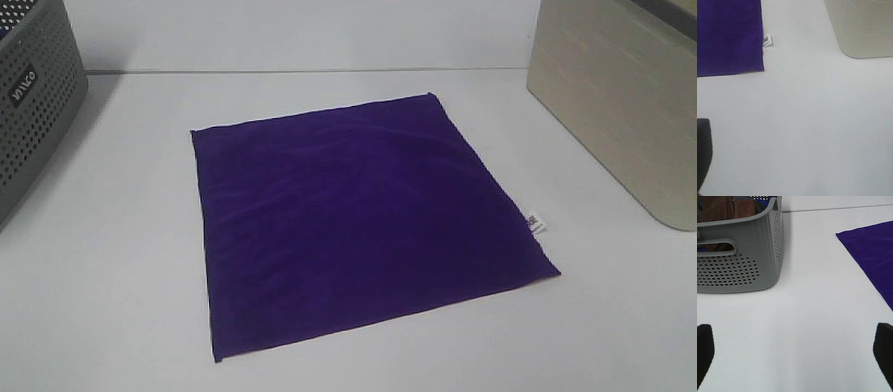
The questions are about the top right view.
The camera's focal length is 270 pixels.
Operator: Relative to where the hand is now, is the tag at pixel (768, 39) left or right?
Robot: Left
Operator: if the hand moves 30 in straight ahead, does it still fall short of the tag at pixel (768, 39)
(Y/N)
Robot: N
